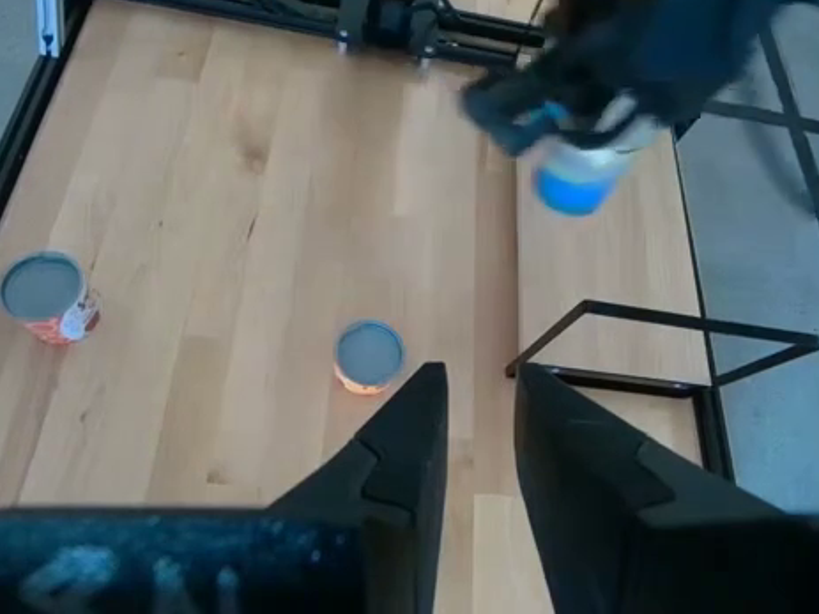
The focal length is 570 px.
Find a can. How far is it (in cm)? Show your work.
Position in the image: (50, 301)
Opposite edges: (16, 261), (87, 332)
Size in pixels = √((87 − 16)² + (332 − 261)²) = 100 px
Physical size ≈ 8.1 cm
Distance from the camera = focal length × physical size / size in pixels = 570 × 8.1 / 100 = 46.2 cm
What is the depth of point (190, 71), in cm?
66.0
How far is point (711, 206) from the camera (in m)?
1.917
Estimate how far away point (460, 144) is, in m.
0.691
